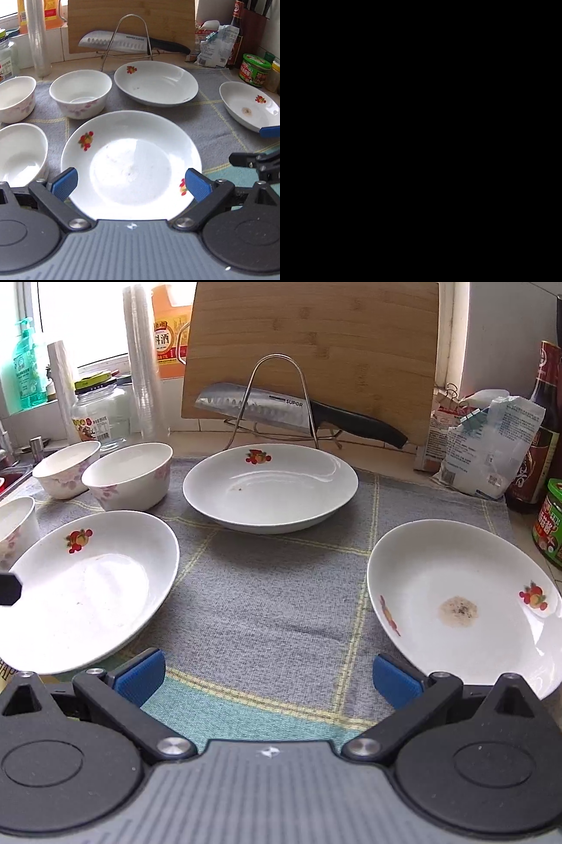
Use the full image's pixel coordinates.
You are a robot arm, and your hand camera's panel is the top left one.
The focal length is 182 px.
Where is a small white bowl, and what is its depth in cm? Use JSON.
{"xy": [12, 156], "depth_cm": 22.2}
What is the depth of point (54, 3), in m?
0.38
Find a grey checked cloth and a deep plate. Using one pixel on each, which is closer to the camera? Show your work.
Grey checked cloth: pixel (214, 119), depth ≈ 33.7 cm
Deep plate: pixel (156, 85), depth ≈ 40.2 cm
Depths: 33.7 < 40.2
Closer to the camera: grey checked cloth
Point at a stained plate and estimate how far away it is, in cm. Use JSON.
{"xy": [252, 107], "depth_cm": 37.9}
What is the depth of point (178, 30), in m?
0.45
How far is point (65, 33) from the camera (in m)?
0.44
